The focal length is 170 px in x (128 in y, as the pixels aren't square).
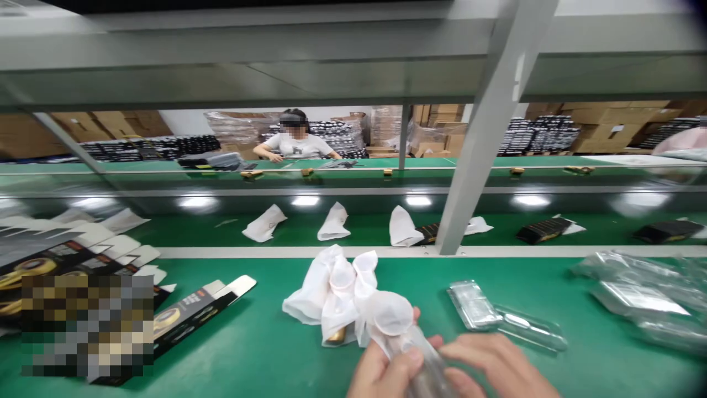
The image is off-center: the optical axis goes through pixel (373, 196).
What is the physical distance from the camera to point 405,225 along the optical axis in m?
0.46

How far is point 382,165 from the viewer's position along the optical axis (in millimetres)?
1247

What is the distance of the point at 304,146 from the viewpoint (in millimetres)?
1408

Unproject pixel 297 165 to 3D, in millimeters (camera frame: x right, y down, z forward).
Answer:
(-571, -308, 1310)

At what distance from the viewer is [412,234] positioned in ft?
1.38

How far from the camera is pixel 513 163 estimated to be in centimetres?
152.7

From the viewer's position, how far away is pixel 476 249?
419 mm

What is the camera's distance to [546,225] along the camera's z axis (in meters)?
0.45

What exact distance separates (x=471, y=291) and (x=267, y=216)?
53.9 cm

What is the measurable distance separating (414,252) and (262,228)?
1.332 feet

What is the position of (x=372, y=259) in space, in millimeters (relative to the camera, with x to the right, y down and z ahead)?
(-2, 165, 342)

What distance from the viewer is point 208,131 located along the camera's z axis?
4.46 meters

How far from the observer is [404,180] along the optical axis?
119.1 cm

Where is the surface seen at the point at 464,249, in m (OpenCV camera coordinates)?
(0.218, 0.171, 0.418)
